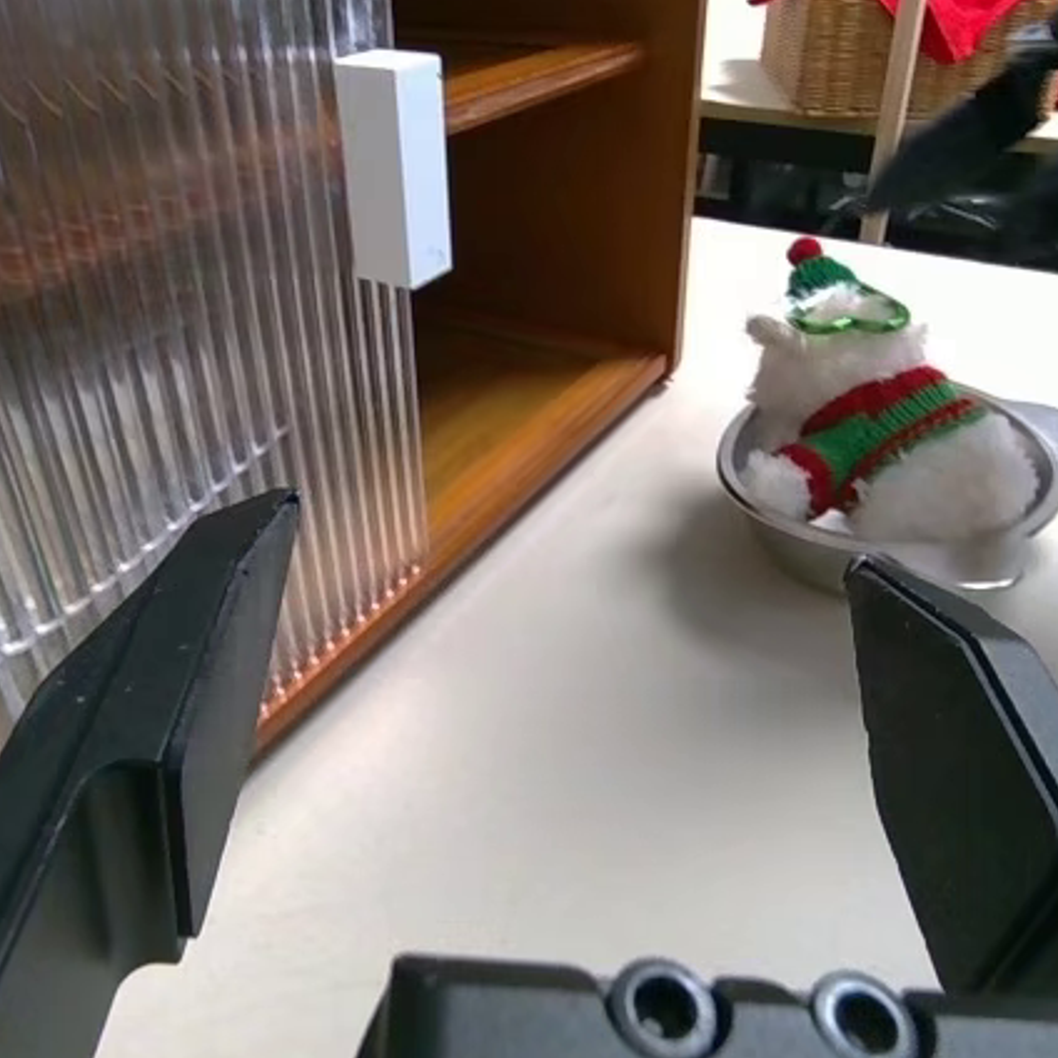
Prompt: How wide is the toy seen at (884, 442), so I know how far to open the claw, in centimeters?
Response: roughly 7.1cm

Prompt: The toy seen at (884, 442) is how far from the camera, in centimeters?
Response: roughly 33.8cm

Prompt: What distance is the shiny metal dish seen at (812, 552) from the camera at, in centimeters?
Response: roughly 33.6cm

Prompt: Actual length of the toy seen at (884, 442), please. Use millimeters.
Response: roughly 104mm

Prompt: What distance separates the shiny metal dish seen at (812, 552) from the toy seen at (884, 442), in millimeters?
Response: roughly 46mm

